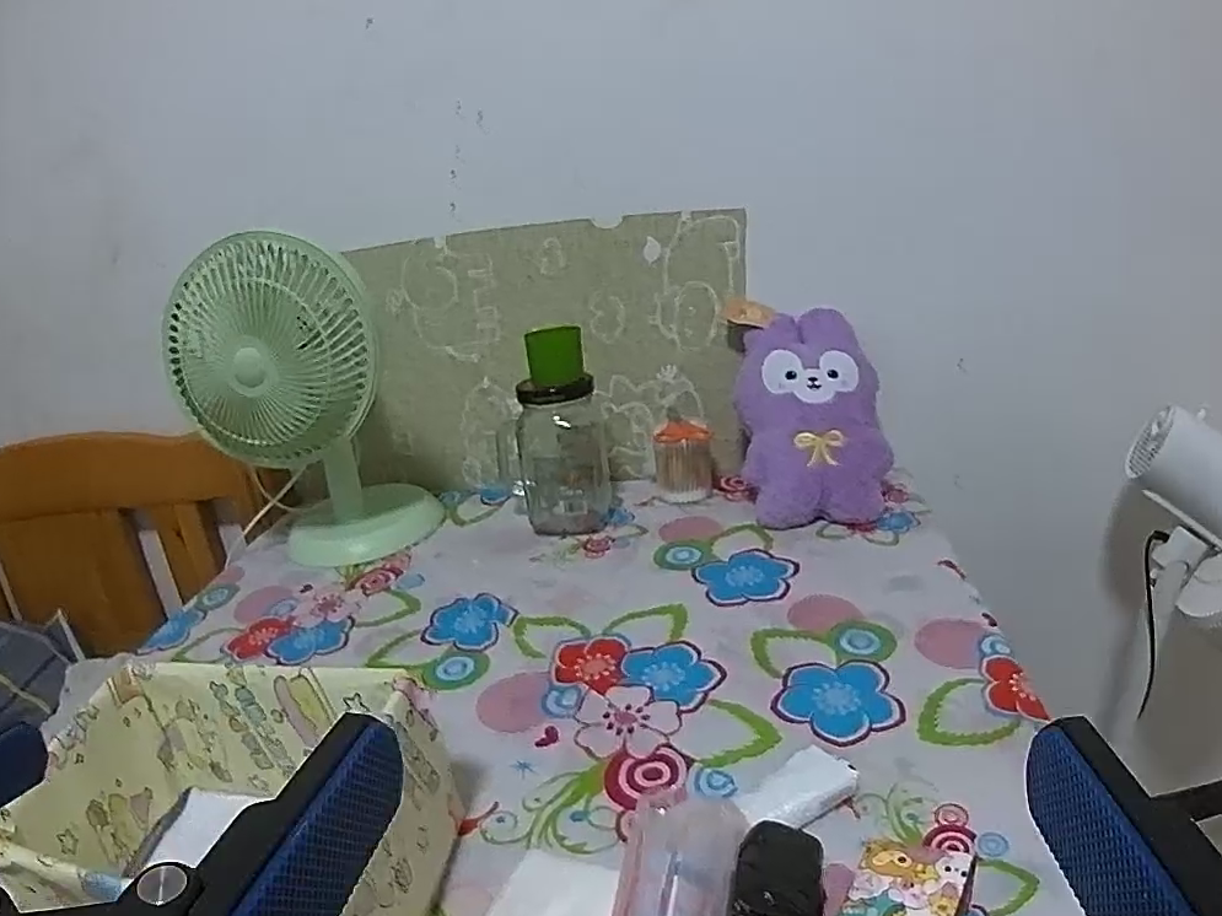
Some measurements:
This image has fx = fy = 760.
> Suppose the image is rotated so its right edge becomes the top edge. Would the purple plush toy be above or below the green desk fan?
above
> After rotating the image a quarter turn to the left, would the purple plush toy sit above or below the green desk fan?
above
